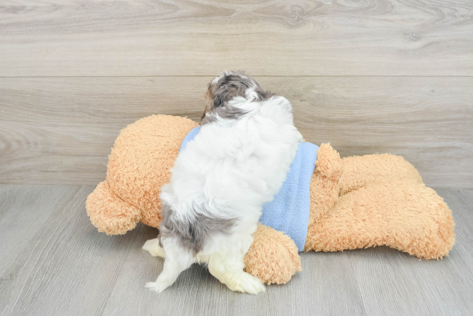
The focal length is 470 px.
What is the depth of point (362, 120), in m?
0.766
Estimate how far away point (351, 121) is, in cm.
76.7
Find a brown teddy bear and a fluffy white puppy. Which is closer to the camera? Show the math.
Brown teddy bear: pixel (332, 216), depth ~ 64.9 cm
Fluffy white puppy: pixel (226, 183), depth ~ 54.8 cm
Depths: 54.8 < 64.9
Closer: fluffy white puppy
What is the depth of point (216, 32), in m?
0.724
